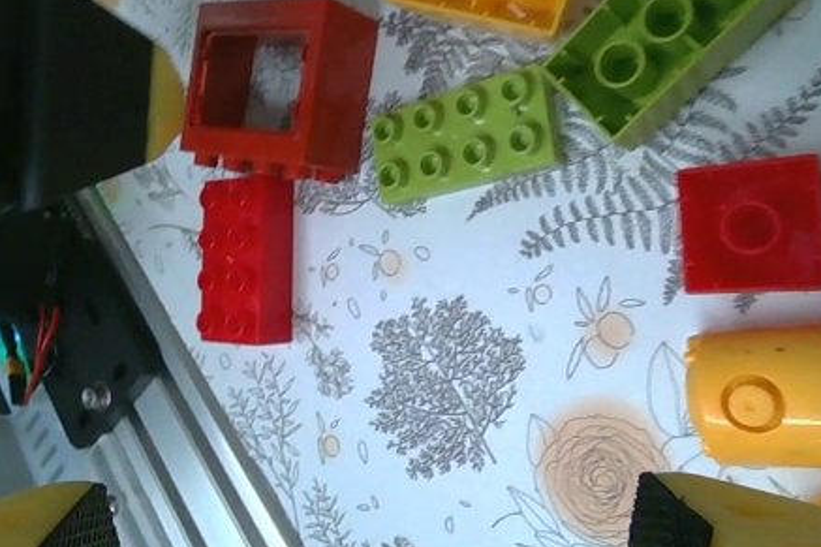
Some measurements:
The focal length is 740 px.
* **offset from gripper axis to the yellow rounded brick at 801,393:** 3.8 inches to the right and 1.1 inches down
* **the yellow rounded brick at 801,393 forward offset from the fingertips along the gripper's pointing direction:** 2.4 inches
